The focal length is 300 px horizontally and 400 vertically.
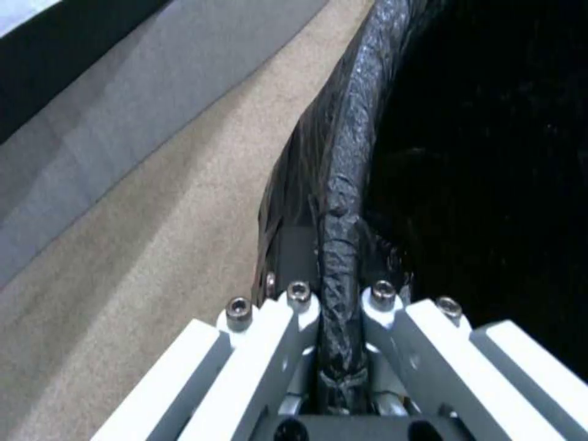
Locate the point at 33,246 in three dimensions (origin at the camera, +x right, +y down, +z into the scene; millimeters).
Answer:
(-378, 30, 428)

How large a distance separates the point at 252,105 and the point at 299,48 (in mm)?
182

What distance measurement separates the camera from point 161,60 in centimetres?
45.3

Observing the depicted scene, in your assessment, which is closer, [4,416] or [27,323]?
[4,416]

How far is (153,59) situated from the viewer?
0.44m

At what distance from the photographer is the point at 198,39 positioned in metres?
0.49

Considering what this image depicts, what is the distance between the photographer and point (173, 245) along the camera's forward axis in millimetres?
470

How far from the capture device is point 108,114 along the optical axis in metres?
0.42

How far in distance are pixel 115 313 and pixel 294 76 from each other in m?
0.49

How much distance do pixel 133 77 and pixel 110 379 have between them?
1.025 feet

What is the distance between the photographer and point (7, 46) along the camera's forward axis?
0.24 meters

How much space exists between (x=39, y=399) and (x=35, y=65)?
0.30 m

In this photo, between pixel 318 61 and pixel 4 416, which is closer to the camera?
pixel 4 416

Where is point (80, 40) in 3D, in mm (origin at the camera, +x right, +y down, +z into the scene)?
(-226, -142, 312)

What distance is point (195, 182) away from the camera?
1.712ft

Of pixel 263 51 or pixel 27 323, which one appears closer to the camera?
pixel 27 323

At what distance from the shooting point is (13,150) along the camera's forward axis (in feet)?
1.13

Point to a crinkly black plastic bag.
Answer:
(343, 202)
